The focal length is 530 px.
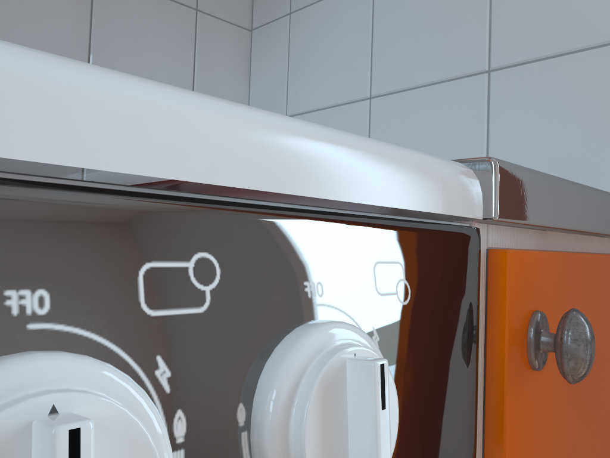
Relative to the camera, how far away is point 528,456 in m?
0.29

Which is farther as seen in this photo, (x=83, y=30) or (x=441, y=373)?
(x=83, y=30)

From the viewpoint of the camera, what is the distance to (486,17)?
0.66 m

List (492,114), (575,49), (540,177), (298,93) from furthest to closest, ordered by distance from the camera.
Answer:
1. (298,93)
2. (492,114)
3. (575,49)
4. (540,177)

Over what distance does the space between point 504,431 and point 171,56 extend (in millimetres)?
804

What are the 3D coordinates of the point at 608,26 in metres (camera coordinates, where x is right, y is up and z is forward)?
(0.34, 0.21, 0.56)

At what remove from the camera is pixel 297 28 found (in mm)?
923

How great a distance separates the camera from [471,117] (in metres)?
0.67

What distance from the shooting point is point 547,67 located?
0.61 meters

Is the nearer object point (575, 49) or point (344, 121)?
point (575, 49)

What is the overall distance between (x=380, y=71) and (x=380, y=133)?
9 centimetres

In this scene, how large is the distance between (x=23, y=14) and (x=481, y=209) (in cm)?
73

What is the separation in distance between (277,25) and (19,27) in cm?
43

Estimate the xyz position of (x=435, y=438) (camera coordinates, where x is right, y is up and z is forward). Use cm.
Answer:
(6, -9, 22)

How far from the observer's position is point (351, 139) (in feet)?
0.65

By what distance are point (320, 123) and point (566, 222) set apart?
57 centimetres

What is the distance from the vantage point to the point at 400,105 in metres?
0.75

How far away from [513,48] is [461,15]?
0.09 m

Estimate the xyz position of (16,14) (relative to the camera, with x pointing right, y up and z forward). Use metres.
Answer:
(-0.38, 0.29, 0.74)

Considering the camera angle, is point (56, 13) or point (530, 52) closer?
point (530, 52)

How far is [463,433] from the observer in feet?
0.78

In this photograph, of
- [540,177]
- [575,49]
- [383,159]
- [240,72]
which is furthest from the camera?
[240,72]

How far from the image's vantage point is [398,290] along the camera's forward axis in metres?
0.20
